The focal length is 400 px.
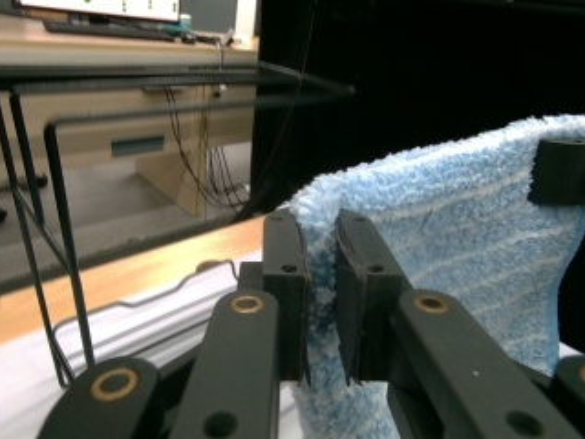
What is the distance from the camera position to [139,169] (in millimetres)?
2107

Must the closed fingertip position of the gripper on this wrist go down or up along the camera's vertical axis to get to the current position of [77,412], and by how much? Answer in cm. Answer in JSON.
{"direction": "down", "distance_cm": 1.8}

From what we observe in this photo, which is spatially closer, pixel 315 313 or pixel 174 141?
pixel 315 313

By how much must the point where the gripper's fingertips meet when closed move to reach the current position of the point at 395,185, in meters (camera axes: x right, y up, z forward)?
(0.027, 0.018, 0.009)

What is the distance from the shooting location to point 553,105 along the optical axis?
1045 millimetres

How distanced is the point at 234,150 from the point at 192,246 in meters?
1.367

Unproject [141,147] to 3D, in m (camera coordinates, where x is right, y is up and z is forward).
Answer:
(-0.589, 0.282, 1.518)

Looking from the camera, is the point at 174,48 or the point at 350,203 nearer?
the point at 350,203

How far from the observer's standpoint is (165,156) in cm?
185.8

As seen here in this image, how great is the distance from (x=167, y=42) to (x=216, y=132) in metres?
0.406

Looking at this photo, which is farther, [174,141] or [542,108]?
[174,141]

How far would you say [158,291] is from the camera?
0.459 m

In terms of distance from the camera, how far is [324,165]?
1.654 metres

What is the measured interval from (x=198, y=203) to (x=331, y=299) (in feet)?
5.913

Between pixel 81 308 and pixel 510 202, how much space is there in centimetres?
19.4

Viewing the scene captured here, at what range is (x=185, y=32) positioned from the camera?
166.5 cm

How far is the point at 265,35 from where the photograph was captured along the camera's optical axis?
135.9cm

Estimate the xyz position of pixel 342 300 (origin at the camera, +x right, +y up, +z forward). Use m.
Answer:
(0.011, -0.018, 0.089)

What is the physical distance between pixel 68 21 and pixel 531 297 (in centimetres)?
175.7

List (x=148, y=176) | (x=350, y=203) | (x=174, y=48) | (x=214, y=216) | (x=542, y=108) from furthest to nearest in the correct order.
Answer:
1. (x=148, y=176)
2. (x=214, y=216)
3. (x=174, y=48)
4. (x=542, y=108)
5. (x=350, y=203)

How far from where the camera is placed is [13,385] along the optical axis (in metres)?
0.326

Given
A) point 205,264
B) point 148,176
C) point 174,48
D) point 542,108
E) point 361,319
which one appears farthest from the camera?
point 148,176

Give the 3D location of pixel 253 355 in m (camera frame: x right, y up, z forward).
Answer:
(-0.006, -0.021, 0.060)

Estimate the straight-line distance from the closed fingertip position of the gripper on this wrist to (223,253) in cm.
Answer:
47.4

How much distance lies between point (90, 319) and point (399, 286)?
0.415m

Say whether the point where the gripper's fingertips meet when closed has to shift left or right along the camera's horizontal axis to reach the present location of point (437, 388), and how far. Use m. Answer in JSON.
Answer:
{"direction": "right", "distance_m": 0.016}

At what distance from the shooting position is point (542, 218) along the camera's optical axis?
0.154 m
